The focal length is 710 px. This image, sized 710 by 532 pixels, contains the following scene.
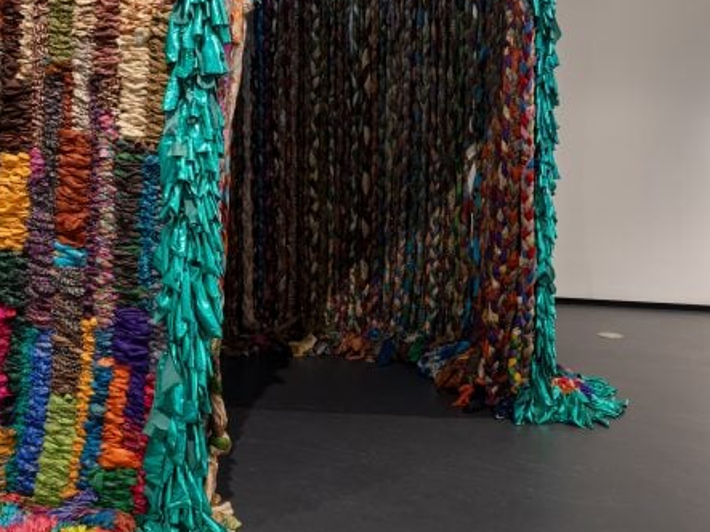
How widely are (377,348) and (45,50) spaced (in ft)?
6.34

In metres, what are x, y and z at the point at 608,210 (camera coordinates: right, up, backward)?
(1.74, 0.39, -4.72)

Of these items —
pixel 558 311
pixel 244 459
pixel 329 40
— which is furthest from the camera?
pixel 558 311

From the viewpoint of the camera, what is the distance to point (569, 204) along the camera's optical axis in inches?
190

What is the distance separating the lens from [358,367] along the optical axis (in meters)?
2.93

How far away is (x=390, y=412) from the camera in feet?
7.63

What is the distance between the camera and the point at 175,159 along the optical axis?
1346 mm

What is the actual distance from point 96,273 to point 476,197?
131 centimetres

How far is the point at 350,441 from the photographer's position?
81.0 inches

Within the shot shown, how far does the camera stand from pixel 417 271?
2.85 meters

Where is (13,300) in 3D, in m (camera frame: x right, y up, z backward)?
(-0.65, -0.06, -1.43)

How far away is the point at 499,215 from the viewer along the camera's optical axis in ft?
7.31

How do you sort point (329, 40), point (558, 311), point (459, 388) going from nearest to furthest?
point (459, 388) → point (329, 40) → point (558, 311)

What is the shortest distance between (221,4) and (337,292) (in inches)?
73.9

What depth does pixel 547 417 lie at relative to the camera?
218 cm

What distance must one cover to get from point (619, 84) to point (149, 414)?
4182mm

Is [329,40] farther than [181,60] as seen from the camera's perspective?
Yes

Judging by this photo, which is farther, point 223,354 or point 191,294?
point 223,354

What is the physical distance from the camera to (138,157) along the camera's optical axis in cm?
137

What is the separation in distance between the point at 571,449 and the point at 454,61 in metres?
1.43

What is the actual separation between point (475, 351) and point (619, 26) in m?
3.20

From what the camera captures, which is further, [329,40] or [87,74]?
[329,40]

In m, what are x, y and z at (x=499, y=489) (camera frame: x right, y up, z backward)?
(0.35, -0.52, -1.69)
